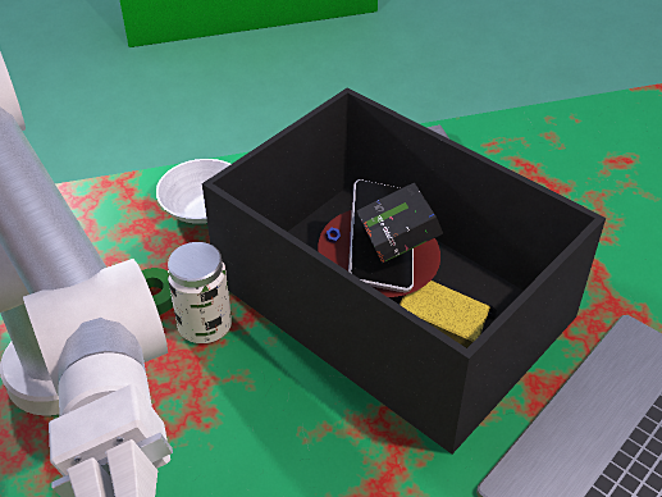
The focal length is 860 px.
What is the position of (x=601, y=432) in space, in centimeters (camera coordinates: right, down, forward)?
(29.3, 19.9, 95.1)

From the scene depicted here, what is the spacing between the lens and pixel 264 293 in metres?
1.04

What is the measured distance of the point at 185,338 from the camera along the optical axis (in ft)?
3.46

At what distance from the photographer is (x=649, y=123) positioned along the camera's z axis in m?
1.36

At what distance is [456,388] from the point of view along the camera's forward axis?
2.845 ft

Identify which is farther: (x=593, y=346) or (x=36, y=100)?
(x=36, y=100)

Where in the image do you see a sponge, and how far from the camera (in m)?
[448,311], 1.013 m

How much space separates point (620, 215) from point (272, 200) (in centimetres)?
48.9

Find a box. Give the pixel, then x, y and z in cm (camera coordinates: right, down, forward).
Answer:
[400, 222], at (7.8, -3.0, 97.7)

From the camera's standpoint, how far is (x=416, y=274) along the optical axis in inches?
40.79

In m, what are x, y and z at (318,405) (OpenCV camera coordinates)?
(-0.015, 0.179, 0.989)

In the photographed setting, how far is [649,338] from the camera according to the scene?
1.04 metres

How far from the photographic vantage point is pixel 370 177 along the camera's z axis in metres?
1.20

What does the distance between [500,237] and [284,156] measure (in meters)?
0.29

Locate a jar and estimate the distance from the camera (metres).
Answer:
(199, 292), 0.978 metres

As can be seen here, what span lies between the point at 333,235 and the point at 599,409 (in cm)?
36.7

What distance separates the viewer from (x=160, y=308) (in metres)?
1.07

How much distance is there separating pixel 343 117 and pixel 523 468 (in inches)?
19.82
